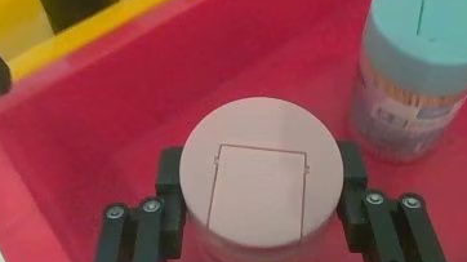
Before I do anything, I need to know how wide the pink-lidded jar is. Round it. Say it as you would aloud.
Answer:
Five centimetres
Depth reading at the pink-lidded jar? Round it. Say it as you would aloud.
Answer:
Fifteen centimetres
